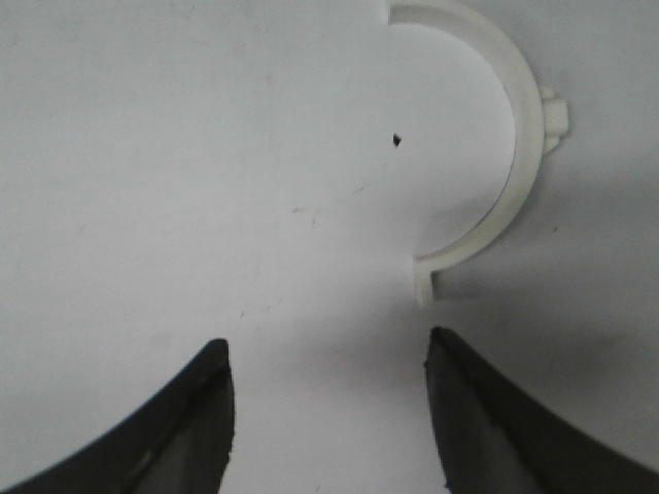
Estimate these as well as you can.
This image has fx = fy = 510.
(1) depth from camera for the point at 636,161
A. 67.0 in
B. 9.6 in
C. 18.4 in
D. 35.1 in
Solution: B.
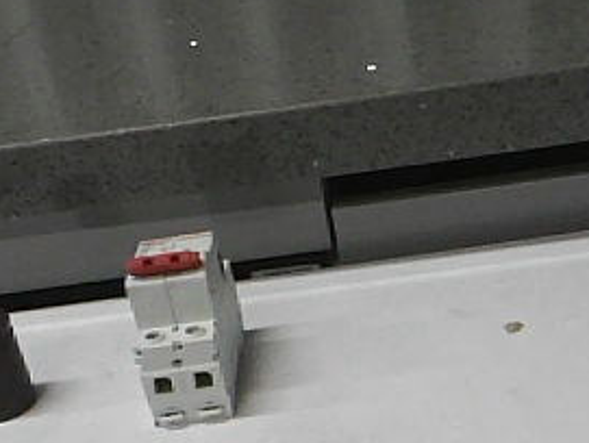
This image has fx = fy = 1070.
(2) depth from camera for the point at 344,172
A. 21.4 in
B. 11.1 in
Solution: A.
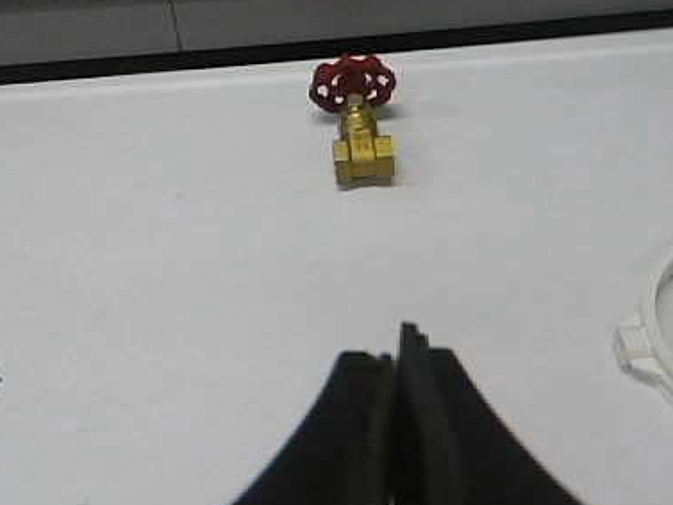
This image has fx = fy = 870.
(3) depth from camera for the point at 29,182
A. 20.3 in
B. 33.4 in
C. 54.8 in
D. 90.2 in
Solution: A.
